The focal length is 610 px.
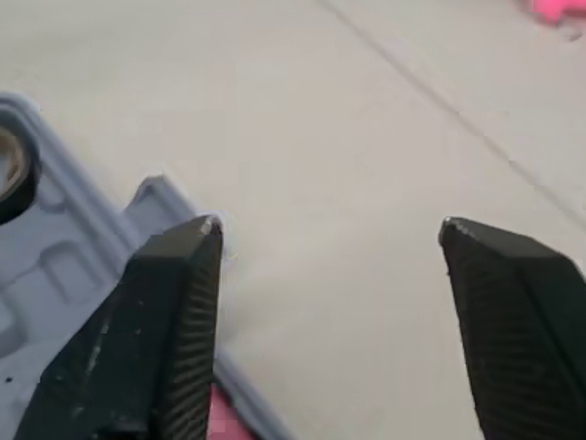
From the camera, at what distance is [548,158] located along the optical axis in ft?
0.950

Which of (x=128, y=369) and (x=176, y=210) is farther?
(x=176, y=210)

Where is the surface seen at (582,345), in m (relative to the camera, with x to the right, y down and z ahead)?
(0.031, 0.013, 0.065)

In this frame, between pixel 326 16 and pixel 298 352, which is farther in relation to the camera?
pixel 326 16

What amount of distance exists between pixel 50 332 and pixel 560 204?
21.6 cm

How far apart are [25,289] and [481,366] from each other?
0.517ft

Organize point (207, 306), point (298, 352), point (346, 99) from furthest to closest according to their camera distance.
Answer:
point (346, 99) → point (298, 352) → point (207, 306)

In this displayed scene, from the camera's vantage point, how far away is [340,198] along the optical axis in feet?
0.819

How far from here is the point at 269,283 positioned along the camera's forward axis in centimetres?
21.9

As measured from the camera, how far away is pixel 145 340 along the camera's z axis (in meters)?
0.066

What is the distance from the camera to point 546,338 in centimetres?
6.6

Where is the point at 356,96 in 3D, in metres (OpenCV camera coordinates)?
(0.031, -0.060, 0.292)

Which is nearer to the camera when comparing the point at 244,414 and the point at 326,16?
the point at 244,414

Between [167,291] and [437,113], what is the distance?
0.245 meters

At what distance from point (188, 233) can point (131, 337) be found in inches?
1.15

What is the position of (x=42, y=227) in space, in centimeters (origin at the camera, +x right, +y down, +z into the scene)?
(-8.7, 0.3, 21.0)

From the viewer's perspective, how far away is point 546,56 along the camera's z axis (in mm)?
342

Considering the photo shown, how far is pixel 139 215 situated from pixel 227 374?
61 millimetres

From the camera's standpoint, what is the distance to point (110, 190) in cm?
23.1

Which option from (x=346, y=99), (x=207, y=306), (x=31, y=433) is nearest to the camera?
(x=31, y=433)

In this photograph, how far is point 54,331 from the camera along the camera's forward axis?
0.620 feet

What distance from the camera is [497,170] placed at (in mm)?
278

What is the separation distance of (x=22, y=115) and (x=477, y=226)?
7.60 inches
